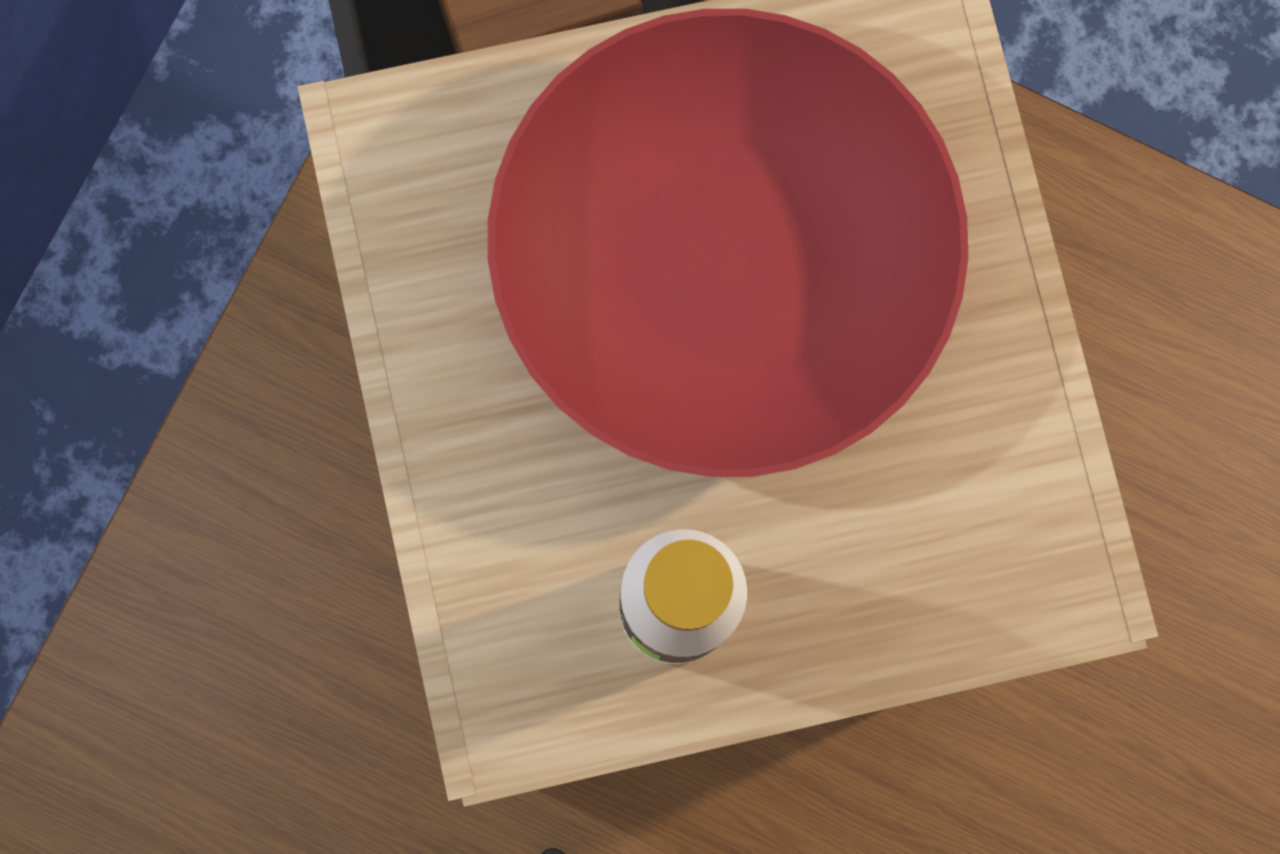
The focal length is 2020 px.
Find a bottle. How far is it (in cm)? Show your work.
Pixel: (681, 596)
Opposite edges: (635, 552), (724, 640)
Size in the image = √((724 - 635)² + (640 - 552)²) = 125 px
Real size ≈ 4.4 cm
Distance = focal length · real size / size in the image = 2020 · 4.4 / 125 = 71.1 cm
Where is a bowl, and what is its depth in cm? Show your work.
Pixel: (727, 242)
Opposite edges: (488, 242), (967, 242)
Size in the image = 967 - 488 = 479 px
Real size ≈ 18.5 cm
Distance = focal length · real size / size in the image = 2020 · 18.5 / 479 = 78.0 cm
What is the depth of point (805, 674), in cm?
79.4
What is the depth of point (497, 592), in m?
0.80
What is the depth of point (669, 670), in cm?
79.4
